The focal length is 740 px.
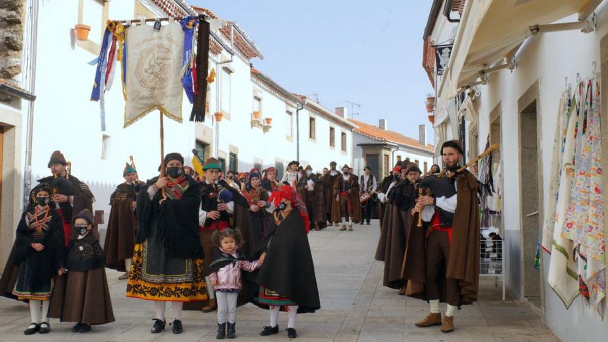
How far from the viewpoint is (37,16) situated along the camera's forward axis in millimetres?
11305

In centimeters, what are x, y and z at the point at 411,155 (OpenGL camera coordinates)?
(787, 112, -5444)

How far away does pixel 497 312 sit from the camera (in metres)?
7.67

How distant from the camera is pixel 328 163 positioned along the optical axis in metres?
40.8

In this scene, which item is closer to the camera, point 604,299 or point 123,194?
point 604,299

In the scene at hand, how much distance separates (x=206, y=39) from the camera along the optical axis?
768 centimetres

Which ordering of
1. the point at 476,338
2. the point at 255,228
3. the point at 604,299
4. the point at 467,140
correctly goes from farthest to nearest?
the point at 467,140, the point at 255,228, the point at 476,338, the point at 604,299

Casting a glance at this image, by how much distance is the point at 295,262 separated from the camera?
6.57m

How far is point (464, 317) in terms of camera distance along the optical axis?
741cm

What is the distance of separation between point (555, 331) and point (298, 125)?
29118 mm

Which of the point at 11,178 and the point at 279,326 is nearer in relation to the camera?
the point at 279,326

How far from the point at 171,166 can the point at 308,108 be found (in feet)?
99.0

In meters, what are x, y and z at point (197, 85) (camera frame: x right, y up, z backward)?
(-1.09, 0.88, -7.63)

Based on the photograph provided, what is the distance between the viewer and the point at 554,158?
595 centimetres

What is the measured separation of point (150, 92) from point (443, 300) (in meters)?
3.51

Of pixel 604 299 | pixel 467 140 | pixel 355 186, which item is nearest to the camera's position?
pixel 604 299

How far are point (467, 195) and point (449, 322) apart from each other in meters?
1.15

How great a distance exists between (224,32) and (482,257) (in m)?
16.6

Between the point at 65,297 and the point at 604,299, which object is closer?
the point at 604,299

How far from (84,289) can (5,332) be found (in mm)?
861

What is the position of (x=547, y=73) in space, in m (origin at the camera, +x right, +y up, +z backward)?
(2.13, 0.85, -6.48)

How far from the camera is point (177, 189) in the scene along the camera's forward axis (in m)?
6.95

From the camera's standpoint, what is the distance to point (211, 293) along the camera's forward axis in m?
8.12
